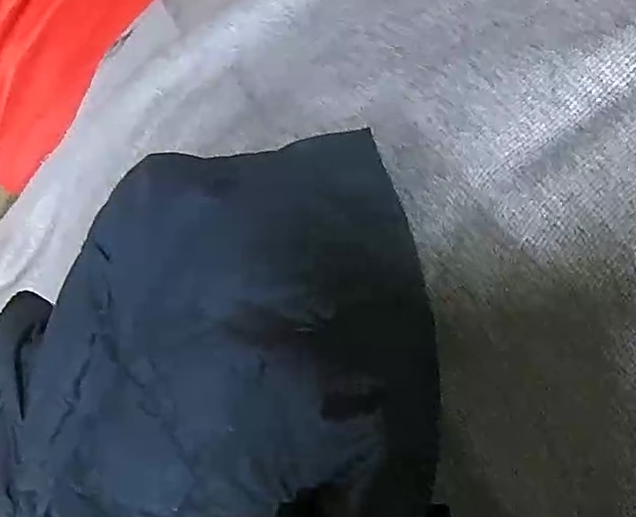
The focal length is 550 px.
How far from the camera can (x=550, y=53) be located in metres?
0.129

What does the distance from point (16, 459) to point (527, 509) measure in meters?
0.257

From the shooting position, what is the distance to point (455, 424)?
11.1cm

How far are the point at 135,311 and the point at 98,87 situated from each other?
0.418 metres

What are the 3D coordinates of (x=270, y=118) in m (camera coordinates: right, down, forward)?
(-0.019, -0.057, 0.215)

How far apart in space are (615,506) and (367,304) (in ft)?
0.204

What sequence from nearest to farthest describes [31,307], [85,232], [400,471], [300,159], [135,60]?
[400,471] → [300,159] → [31,307] → [85,232] → [135,60]

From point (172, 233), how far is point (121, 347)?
4.1cm

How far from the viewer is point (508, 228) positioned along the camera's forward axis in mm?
121

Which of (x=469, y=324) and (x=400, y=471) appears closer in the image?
(x=400, y=471)

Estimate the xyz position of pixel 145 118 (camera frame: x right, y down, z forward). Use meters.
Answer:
(-0.108, -0.092, 0.329)

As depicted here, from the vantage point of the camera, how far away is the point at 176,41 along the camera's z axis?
1.113 ft

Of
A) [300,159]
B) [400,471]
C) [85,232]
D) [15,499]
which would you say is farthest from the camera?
[85,232]

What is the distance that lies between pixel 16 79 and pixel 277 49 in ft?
1.718

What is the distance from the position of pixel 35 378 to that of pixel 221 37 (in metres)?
0.195

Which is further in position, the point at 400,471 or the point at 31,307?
the point at 31,307

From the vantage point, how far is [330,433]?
94 mm

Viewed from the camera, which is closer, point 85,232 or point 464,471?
point 464,471

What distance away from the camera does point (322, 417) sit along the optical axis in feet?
0.310

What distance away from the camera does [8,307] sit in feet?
0.959

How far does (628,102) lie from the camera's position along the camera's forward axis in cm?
10.9

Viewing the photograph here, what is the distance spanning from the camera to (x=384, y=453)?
0.300 ft

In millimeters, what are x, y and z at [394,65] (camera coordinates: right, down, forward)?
(24, -64, 172)
